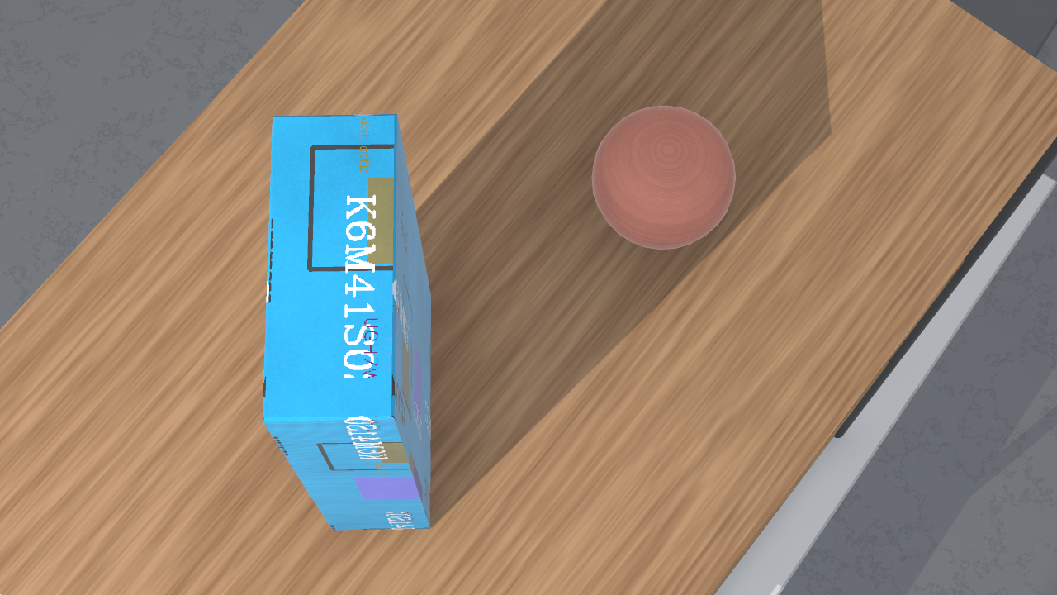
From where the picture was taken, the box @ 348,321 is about 0.50m away.
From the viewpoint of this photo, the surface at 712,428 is 0.67m away.
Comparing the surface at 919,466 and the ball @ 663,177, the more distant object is the surface at 919,466.
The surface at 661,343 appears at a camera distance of 0.68m.
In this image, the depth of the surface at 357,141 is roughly 0.51m.
